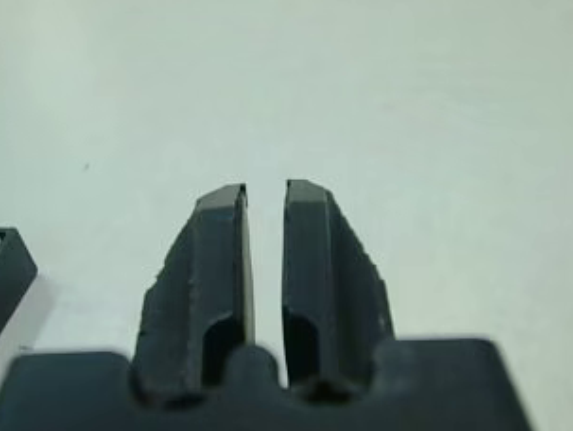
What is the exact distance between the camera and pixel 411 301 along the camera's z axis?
0.589 feet

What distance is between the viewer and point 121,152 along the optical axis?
0.852 ft

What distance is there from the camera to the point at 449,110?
0.265 m

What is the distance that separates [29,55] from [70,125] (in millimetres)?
108

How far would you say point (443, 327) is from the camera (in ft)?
0.562

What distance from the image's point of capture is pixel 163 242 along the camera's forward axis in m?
0.210

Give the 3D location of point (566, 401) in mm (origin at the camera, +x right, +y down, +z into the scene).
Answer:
(74, 49, 150)

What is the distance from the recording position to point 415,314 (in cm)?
17.6

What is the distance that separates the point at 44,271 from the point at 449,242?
0.478ft

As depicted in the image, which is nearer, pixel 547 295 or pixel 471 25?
pixel 547 295

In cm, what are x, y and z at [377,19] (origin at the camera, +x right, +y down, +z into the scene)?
(5.6, -12.1, 35.1)

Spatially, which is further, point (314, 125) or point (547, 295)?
point (314, 125)

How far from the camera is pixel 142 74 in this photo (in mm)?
319

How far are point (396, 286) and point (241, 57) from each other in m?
0.193

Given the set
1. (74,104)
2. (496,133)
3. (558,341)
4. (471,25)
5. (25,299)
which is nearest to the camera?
(558,341)

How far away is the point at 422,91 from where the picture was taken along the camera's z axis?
28.0cm

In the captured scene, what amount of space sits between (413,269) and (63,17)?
33.4 cm

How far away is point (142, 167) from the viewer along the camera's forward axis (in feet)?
0.815

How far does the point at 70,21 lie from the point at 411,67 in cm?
24.4

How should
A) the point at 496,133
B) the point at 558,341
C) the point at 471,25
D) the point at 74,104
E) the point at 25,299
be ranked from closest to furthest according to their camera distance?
the point at 558,341, the point at 25,299, the point at 496,133, the point at 74,104, the point at 471,25

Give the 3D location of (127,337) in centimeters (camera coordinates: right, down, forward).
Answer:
(-5.0, 3.9, 17.6)

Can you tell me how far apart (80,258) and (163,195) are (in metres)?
0.043
